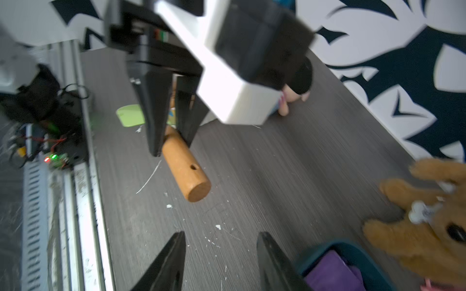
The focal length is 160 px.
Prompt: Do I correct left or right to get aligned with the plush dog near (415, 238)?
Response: Right

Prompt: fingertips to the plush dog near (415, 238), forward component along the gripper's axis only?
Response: 12.1 cm

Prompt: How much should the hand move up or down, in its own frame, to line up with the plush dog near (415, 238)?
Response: Down: 16.4 cm

